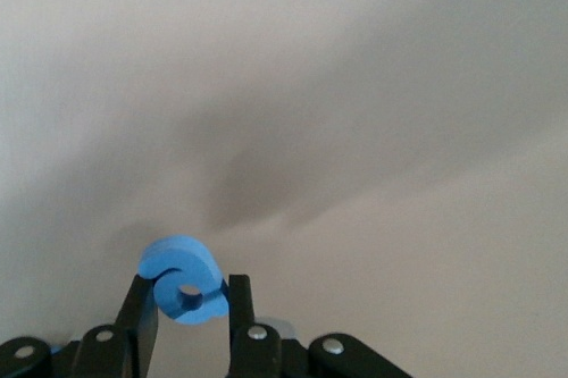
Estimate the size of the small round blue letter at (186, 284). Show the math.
True span ≈ 3.3 cm
Edge pixels: (159, 240), (208, 319)
Apparent span = sqrt((208 - 159)^2 + (319 - 240)^2) = 93 px
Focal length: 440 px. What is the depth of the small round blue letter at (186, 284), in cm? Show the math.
Distance = focal length * true span / apparent span = 440 * 3.3 / 93 = 15.6 cm
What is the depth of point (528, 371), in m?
0.24
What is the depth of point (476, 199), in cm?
19.7
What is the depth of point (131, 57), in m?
0.17
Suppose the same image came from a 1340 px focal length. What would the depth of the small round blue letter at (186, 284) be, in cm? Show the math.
Distance = focal length * true span / apparent span = 1340 * 3.3 / 93 = 47.5 cm
